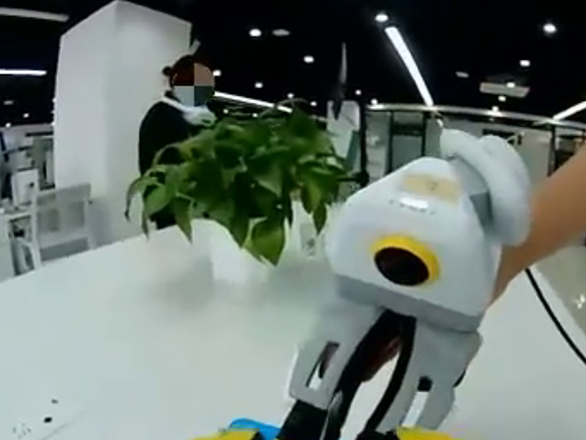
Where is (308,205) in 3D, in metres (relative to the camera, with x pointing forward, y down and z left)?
(0.621, -0.025, -0.026)

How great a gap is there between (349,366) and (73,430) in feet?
0.965

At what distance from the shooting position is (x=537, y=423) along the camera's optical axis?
0.253 meters

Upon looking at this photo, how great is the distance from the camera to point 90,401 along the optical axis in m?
0.309

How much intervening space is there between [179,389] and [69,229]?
7.947 ft

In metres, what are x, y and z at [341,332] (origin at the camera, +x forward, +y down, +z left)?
(0.169, 0.054, -0.023)

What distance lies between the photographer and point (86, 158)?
288.8 cm

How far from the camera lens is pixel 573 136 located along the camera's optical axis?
181.17 inches

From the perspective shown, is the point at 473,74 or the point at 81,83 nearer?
the point at 81,83

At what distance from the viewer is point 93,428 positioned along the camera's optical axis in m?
0.268

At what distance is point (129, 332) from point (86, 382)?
0.431 ft

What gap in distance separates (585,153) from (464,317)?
17.8cm

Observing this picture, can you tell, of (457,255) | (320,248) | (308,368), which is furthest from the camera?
(320,248)

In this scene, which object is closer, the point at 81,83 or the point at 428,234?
the point at 428,234

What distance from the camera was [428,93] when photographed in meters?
5.399

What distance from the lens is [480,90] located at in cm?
504.0

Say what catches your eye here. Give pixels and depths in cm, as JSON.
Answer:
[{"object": "leafy plant", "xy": [248, 179], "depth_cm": 56.5}]

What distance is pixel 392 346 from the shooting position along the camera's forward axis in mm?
182
